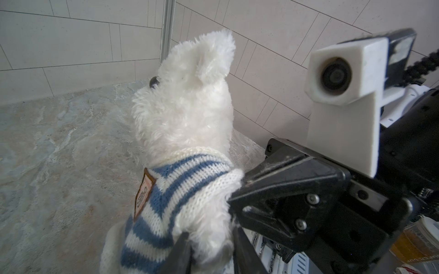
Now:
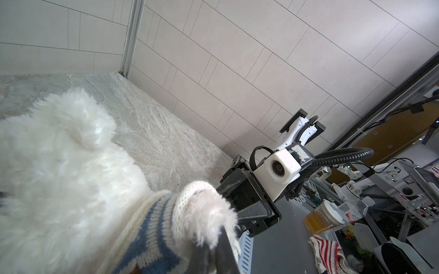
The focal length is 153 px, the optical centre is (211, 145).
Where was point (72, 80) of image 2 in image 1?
[117, 89]
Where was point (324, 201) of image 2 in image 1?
[423, 217]
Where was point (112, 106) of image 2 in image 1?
hidden
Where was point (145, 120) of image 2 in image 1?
hidden
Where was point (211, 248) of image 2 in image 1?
on the gripper
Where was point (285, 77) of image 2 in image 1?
hidden
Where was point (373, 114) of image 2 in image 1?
out of view
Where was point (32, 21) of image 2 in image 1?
[82, 41]
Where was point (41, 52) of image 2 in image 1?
[92, 68]
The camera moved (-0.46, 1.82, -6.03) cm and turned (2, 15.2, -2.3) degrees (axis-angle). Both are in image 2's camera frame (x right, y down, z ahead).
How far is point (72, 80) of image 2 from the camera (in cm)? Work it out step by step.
Match in image 1: (117, 89)
Lens distortion: small
Without the rotation = (117, 89) rotated by (-2, -15.2, 2.3) degrees = (54, 77)
Disparity in x = 54 − 72 = -18 px
Pixels from centre = 54 − 211 = -157 px
Depth = (focal length × move right − pixels from centre × move ahead) / disparity = (153 × (-0.46) − (-157) × (-6.03)) / (-18) = (-70.38 − 946.71) / (-18) = -1017.09 / (-18) = 56.5 cm
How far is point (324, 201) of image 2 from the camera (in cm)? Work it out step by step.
Match in image 1: (423, 217)
Lens distortion: small, but non-square pixels can throw off triangulation
Depth by eye ≈ 63.4 cm
